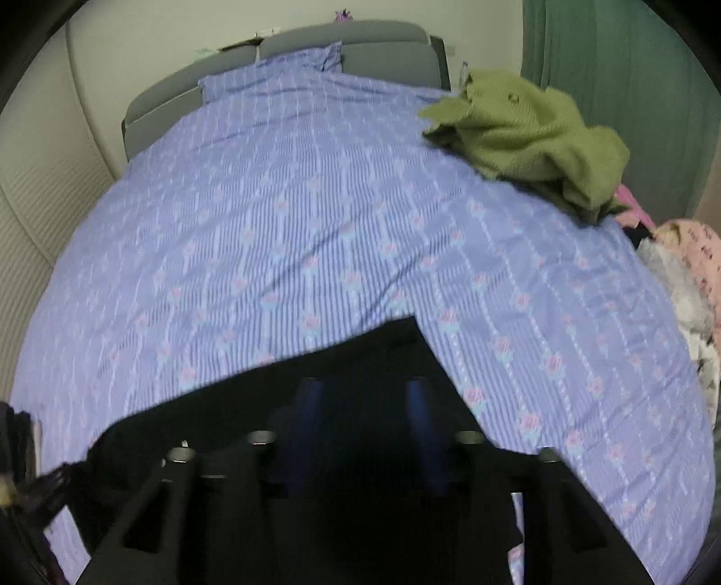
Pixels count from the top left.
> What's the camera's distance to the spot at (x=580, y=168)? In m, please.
About 0.304 meters.
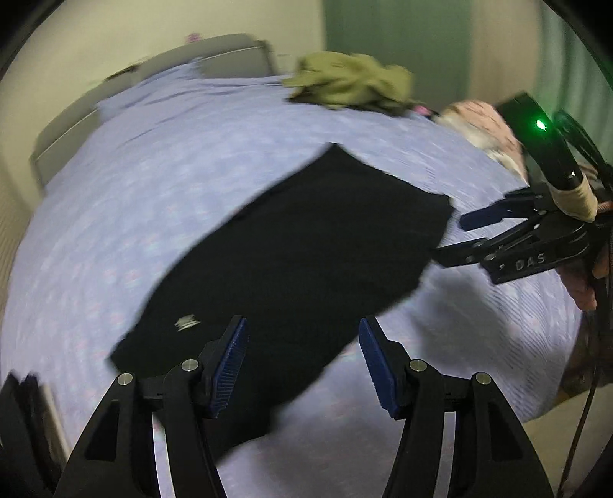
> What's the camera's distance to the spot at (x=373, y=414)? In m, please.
About 0.183 meters.
